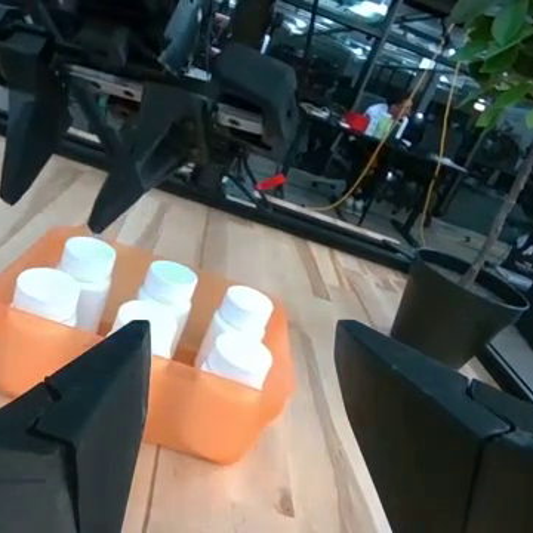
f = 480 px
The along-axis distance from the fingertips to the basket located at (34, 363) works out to 136 mm.
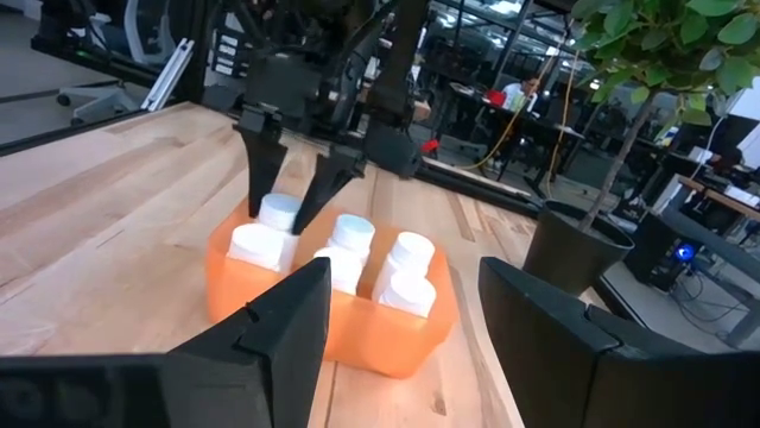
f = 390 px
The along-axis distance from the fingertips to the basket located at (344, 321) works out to 132 mm.
